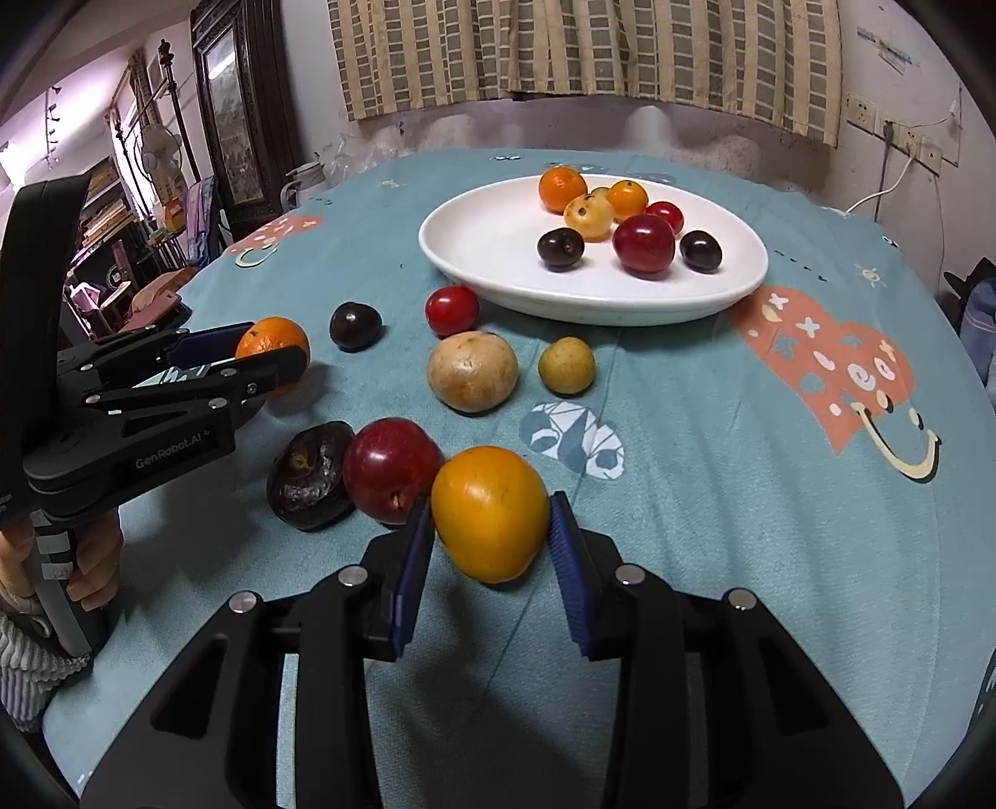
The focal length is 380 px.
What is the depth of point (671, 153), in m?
0.77
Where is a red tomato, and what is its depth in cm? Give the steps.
Location: (451, 307)
Opposite edges: (426, 318), (478, 302)
Size in the image = √((478 - 426)² + (318 - 302)²) = 54 px
Physical size ≈ 3.1 cm
Distance = focal length × physical size / size in the image = 380 × 3.1 / 54 = 21.8 cm
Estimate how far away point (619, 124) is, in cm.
77.4
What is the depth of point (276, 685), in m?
0.06
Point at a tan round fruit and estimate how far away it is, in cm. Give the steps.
Location: (472, 372)
Opposite edges: (429, 385), (516, 358)
Size in the image = √((516 - 429)² + (385 - 358)²) = 91 px
Physical size ≈ 4.0 cm
Distance = focal length × physical size / size in the image = 380 × 4.0 / 91 = 16.7 cm
